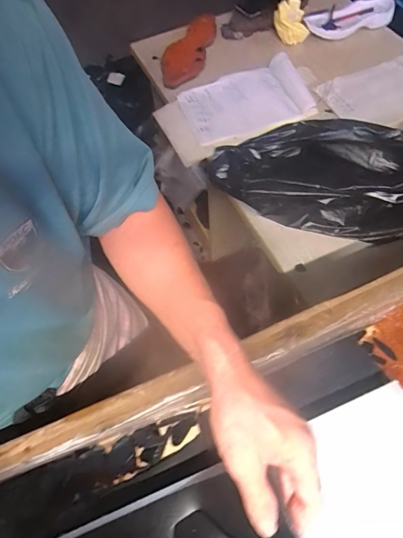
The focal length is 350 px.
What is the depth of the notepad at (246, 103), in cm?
87.1
